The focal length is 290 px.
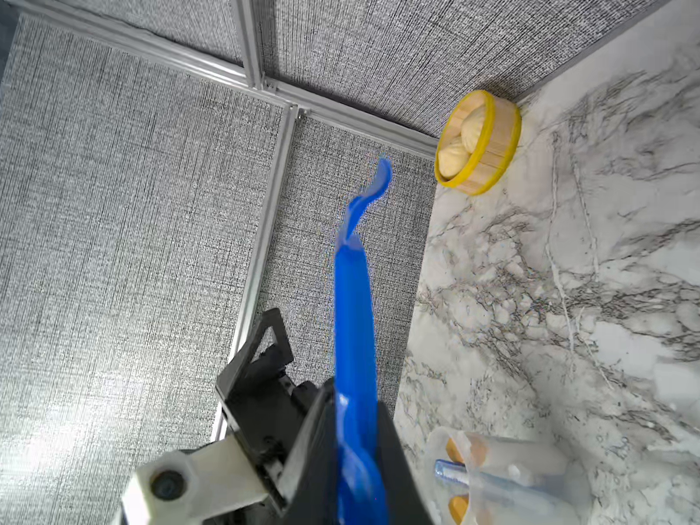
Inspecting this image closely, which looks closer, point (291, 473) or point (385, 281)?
point (291, 473)

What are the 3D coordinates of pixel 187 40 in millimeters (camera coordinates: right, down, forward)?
(-346, -440, 619)

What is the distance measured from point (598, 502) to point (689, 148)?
31.5 centimetres

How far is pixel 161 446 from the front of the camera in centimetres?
66.5

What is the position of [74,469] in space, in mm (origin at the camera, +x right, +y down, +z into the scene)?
(-567, 397, 628)

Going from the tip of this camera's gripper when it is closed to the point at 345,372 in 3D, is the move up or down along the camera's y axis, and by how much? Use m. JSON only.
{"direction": "up", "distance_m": 0.019}

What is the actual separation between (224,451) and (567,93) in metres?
0.55

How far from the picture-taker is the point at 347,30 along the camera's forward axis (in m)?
0.51

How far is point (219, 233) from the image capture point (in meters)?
0.68

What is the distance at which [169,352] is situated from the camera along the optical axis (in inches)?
26.12

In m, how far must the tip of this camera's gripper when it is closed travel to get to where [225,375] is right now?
0.16

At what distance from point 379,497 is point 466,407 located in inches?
18.93

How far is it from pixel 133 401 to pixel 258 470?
2.036 ft

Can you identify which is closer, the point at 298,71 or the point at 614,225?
the point at 614,225

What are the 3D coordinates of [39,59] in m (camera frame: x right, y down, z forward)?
(-0.629, -0.383, 0.597)

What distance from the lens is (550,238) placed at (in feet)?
1.25

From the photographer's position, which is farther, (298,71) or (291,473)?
(298,71)

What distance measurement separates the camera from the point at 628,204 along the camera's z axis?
296 mm

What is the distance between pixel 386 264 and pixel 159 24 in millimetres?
688

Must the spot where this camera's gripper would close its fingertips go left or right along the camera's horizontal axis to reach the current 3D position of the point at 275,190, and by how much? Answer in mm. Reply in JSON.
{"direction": "left", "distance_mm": 177}

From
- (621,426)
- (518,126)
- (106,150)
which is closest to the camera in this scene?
(621,426)

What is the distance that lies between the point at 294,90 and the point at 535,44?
0.48 meters

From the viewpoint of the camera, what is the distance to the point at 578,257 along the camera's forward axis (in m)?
0.34

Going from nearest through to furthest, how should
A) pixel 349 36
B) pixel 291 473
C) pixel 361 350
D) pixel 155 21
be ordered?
pixel 361 350, pixel 291 473, pixel 349 36, pixel 155 21

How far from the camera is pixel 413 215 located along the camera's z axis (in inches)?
31.37

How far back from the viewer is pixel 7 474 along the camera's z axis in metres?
0.60

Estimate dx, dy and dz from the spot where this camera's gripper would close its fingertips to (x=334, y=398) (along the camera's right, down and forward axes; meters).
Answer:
(-0.008, -0.010, -0.006)
